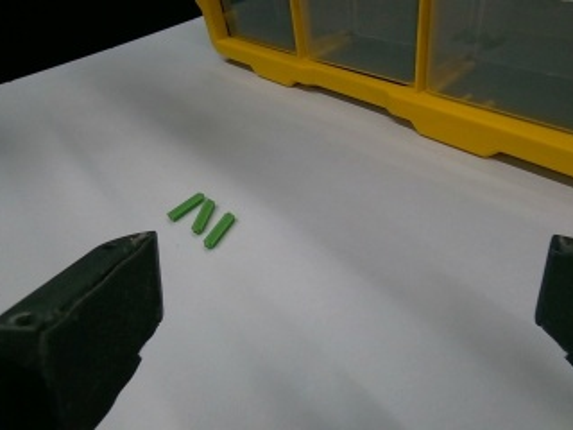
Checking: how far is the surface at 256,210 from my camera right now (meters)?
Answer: Around 0.239 m.
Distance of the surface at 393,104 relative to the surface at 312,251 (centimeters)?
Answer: Around 13.3 cm.
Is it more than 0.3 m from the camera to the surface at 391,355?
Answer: No.
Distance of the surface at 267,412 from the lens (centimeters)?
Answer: Around 14.9 cm.
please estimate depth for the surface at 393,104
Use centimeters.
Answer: Around 27.2 cm.
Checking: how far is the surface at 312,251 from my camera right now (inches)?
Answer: Around 8.1 in.
